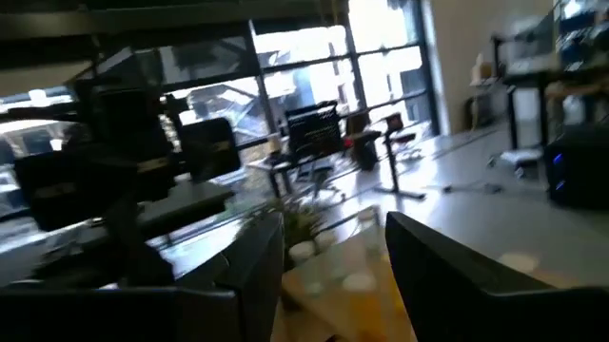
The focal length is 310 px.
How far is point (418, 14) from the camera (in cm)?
459.9
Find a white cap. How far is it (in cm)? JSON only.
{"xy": [301, 252], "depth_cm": 36.6}
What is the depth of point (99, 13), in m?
2.859
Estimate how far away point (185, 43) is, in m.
3.275
